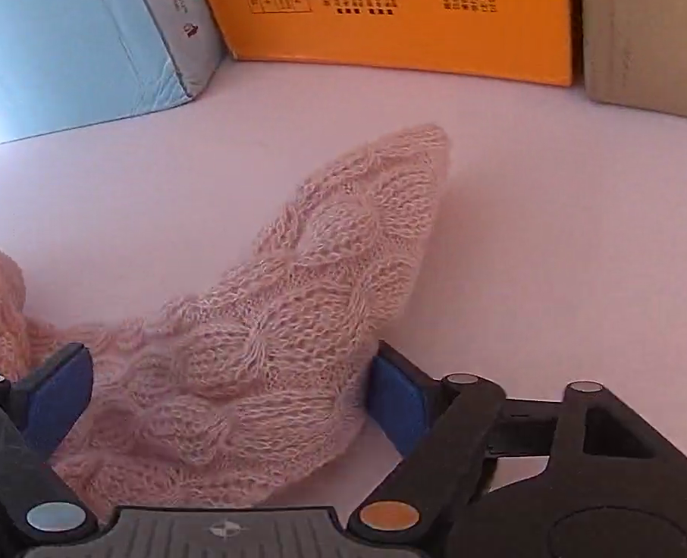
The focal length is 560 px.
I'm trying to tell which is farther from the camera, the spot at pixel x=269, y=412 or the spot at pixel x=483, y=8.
The spot at pixel x=483, y=8

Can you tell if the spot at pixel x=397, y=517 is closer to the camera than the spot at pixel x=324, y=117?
Yep

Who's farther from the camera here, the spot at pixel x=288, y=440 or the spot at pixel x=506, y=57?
The spot at pixel x=506, y=57

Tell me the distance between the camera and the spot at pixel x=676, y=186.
187mm

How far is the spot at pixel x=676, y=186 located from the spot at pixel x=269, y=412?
168mm

